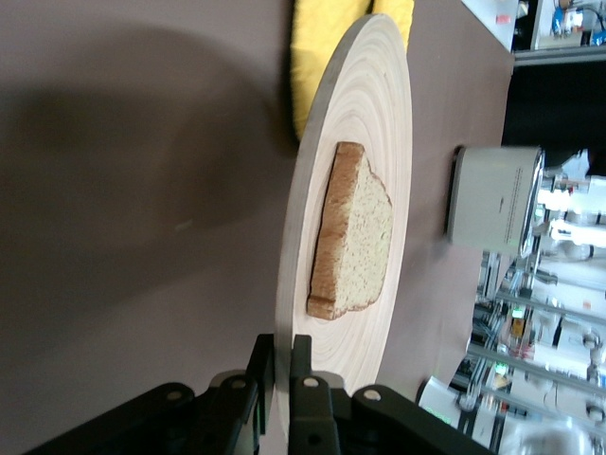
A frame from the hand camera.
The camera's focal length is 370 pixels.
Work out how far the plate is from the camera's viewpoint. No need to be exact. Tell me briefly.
Maybe 248 millimetres.

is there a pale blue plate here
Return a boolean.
false

